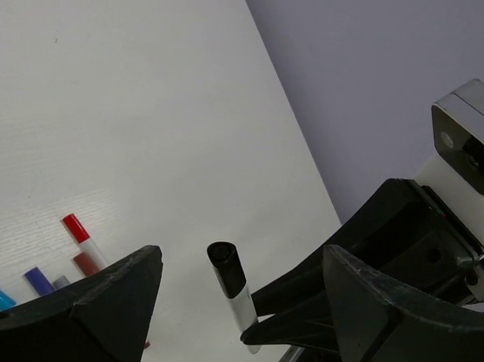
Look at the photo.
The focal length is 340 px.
farther item, the black cap at (222,252) vs the red cap at (71,221): The red cap.
